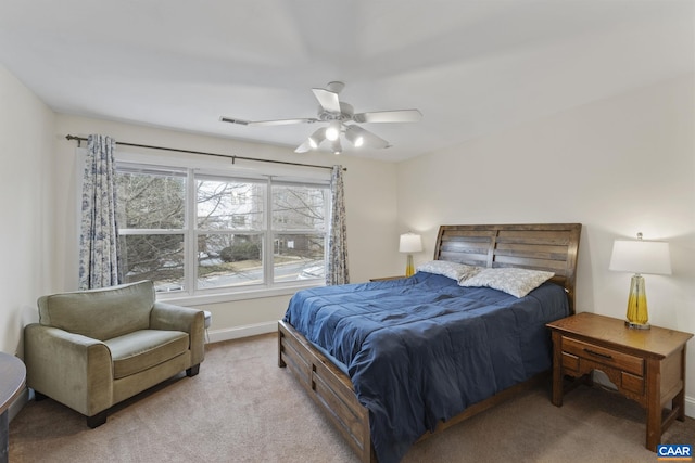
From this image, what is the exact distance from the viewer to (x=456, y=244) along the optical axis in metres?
3.90

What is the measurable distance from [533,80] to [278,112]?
2172 millimetres

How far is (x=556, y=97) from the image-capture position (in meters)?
2.61

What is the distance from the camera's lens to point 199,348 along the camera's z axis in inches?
112

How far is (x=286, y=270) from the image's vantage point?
4.32m

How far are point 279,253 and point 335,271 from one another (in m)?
0.83

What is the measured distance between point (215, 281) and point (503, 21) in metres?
3.82

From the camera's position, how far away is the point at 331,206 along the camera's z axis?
14.4ft

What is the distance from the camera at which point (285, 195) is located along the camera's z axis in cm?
427

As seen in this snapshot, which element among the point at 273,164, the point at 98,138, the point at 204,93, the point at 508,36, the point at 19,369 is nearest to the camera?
the point at 19,369

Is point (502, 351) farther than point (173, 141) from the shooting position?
No

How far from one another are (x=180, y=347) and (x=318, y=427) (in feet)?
4.74

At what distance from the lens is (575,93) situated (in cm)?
255

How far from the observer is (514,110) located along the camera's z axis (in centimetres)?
288

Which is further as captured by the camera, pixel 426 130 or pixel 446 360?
pixel 426 130

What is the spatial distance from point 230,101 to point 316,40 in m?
1.20

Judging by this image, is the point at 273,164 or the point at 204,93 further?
the point at 273,164

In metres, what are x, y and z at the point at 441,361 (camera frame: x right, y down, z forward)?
(0.57, 0.79, 1.82)

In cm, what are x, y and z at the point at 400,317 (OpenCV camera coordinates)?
(38, 62, 215)

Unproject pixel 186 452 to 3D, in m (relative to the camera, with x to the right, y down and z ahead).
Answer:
(-1.00, 1.38, 1.87)

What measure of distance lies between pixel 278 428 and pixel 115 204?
270 cm

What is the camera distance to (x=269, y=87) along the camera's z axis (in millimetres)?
2389

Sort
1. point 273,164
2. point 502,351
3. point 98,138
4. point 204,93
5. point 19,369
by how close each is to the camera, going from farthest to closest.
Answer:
point 273,164
point 98,138
point 204,93
point 502,351
point 19,369
